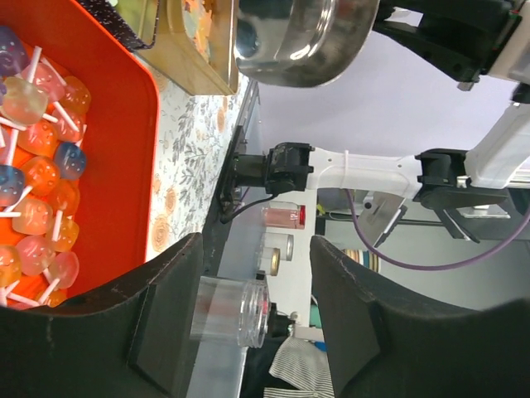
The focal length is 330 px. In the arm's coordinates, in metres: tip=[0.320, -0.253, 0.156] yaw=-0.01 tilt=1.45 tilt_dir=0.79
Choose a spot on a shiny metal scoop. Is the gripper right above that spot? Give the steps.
Shiny metal scoop: at (293, 43)
Going straight down, the gripper lands at: (10, 230)
Offset right in the picture ~ 0.163 m
Offset up in the picture ~ 0.152 m
Picture right, in the arm's axes = (cos(yaw), sin(yaw)) = (cos(-0.01), sin(-0.01)) = (1.000, -0.010)
Picture up, in the arm's axes = (-sin(yaw), cos(yaw)) = (0.010, 1.000)
Move = offset right * picture right + offset up * picture up = 0.163 * (1.000, -0.010) + 0.152 * (0.010, 1.000) = (0.165, 0.150) m
New position = tip + move = (0.320, -0.253) + (0.165, 0.150) = (0.485, -0.103) m
Length of the move = sqrt(0.165**2 + 0.150**2) = 0.223 m
Lined up (within 0.02 m)? 0.223 >= 0.02, so no
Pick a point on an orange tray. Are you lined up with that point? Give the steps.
Orange tray: at (122, 118)
Going straight down, the gripper lands at: (10, 230)
Offset right in the picture ~ 0.057 m
Offset up in the picture ~ 0.069 m
Picture right, in the arm's axes = (cos(yaw), sin(yaw)) = (cos(-0.01), sin(-0.01)) = (1.000, -0.010)
Picture up, in the arm's axes = (-sin(yaw), cos(yaw)) = (0.010, 1.000)
Move = offset right * picture right + offset up * picture up = 0.057 * (1.000, -0.010) + 0.069 * (0.010, 1.000) = (0.058, 0.068) m
New position = tip + move = (0.320, -0.253) + (0.058, 0.068) = (0.378, -0.185) m
Length of the move = sqrt(0.058**2 + 0.068**2) = 0.089 m
Lined up (within 0.02 m)? 0.089 >= 0.02, so no
